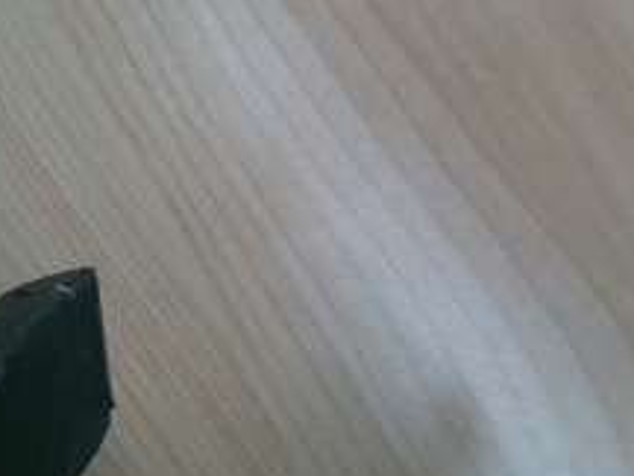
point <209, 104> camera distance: 16.8 cm
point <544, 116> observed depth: 17.3 cm
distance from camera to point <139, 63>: 17.1 cm
